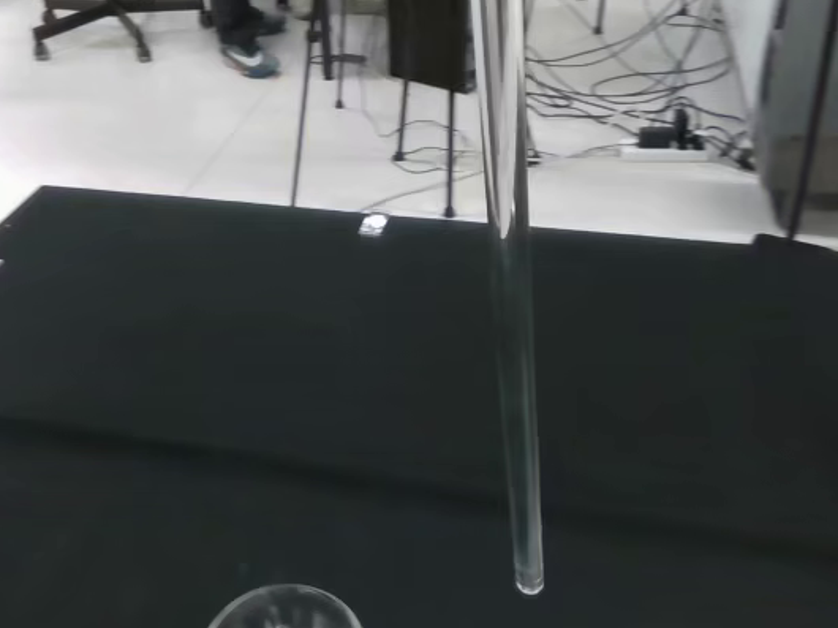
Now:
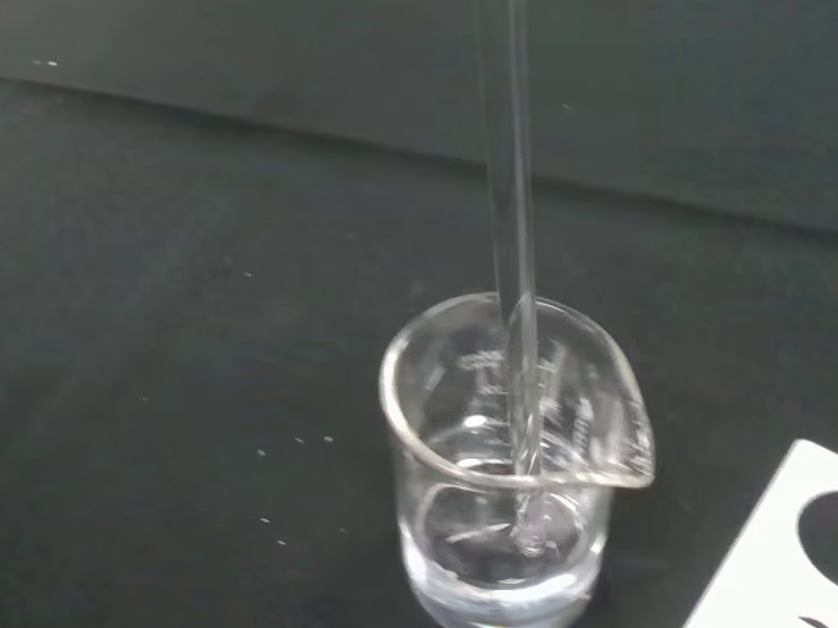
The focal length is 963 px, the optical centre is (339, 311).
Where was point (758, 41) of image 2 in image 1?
[491, 350]
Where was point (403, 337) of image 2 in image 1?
[214, 624]
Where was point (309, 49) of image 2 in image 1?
[157, 367]
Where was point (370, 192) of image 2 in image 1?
[206, 487]
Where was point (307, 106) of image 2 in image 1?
[156, 416]
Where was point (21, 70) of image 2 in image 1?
out of view
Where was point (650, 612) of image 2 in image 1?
out of view
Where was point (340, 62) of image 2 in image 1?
[183, 377]
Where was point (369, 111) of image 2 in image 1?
[205, 418]
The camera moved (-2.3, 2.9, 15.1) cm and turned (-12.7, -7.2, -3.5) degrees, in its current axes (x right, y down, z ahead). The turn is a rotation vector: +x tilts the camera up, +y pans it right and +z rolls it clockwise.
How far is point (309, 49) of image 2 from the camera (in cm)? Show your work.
In image 1: (157, 367)
Lens distortion: small
Corrected for the turn = (157, 367) rotated by (12.7, 7.2, 3.5) degrees = (282, 145)
Parallax in y = 145 − 49 = 96 px
Pixels from centre = 145 − 311 = -166 px
Depth = (focal length × move down − pixels from centre × move ahead) / parallax = (963 × 2.9 − (-166) × 15.1) / 96 = (2792.7 − (-2506.6)) / 96 = 5299.3 / 96 = 55.2 cm
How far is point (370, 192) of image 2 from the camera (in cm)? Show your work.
In image 1: (206, 487)
Lens distortion: small
Corrected for the turn = (206, 487) rotated by (12.7, 7.2, 3.5) degrees = (326, 266)
Parallax in y = 266 − 192 = 74 px
Pixels from centre = 266 − 311 = -45 px
Depth = (focal length × move down − pixels from centre × move ahead) / parallax = (963 × 2.9 − (-45) × 15.1) / 74 = (2792.7 − (-679.5)) / 74 = 3472.2 / 74 = 46.9 cm
